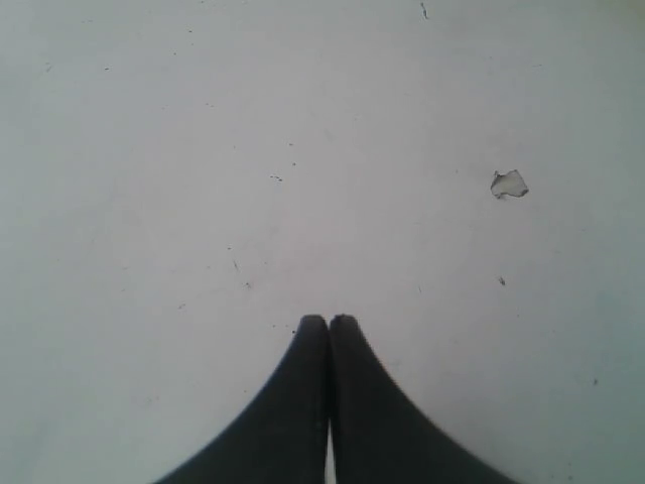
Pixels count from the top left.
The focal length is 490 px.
(1) Camera-to-point at (439, 114) range? Roughly is fine.
Solution: Roughly 0.33 m.
(2) Can you see whether the point at (79, 292) or the point at (135, 198) is farther from the camera?
Solution: The farther one is the point at (135, 198).
(3) am i right that the point at (358, 115) is further from camera than the point at (139, 273)
Solution: Yes.
